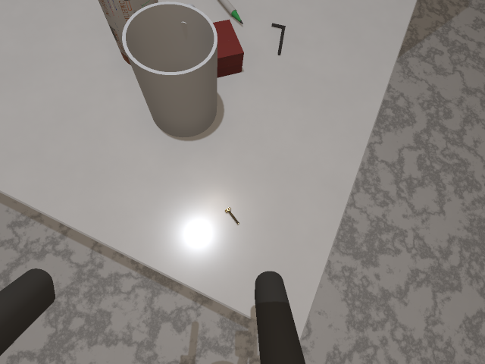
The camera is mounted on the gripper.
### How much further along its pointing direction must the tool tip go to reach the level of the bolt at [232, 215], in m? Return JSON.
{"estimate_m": 0.175}

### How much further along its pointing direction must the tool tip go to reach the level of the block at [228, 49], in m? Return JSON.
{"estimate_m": 0.255}

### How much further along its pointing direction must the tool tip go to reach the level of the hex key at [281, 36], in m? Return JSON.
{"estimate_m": 0.318}

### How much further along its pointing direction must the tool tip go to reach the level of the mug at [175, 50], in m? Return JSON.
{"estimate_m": 0.220}

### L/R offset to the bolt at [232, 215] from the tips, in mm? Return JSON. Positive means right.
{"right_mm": 31}

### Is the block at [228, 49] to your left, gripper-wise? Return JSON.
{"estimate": false}

